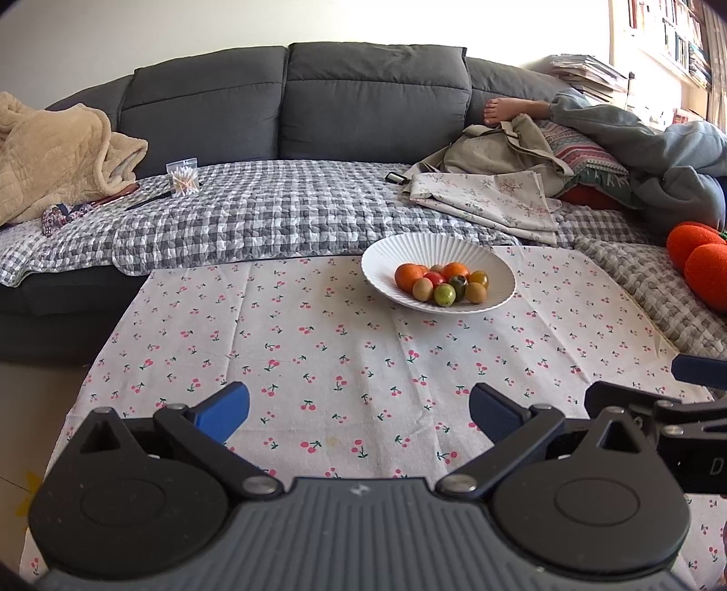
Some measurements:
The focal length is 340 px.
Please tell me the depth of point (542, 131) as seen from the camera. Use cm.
75.1 cm.
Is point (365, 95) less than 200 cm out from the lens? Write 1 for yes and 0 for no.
1
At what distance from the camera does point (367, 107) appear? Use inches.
Somewhere near 35.4 in.
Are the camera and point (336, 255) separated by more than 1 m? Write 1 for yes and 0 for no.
0
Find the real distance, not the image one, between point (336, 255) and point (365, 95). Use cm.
~66.2 cm
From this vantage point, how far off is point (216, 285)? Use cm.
It's about 48.2 cm away.
